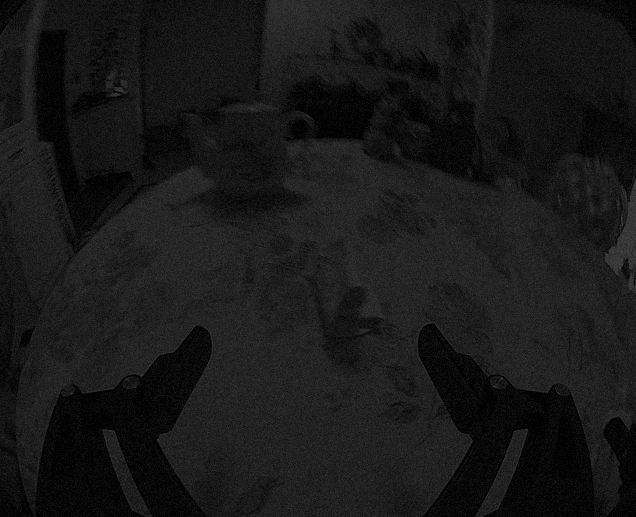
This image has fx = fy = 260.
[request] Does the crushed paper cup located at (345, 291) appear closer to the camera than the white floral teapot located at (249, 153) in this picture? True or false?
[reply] true
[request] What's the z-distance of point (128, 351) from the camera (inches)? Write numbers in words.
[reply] six inches
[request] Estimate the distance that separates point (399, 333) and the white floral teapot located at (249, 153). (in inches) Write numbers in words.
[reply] eleven inches
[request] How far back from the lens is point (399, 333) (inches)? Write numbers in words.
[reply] nine inches
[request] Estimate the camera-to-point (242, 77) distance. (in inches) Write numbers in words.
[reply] one hundred four inches
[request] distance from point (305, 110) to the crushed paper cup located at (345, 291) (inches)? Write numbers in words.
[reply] eighty-three inches
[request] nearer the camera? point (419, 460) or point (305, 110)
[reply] point (419, 460)
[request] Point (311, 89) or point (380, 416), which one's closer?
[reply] point (380, 416)
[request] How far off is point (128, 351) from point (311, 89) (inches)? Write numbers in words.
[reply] ninety-one inches
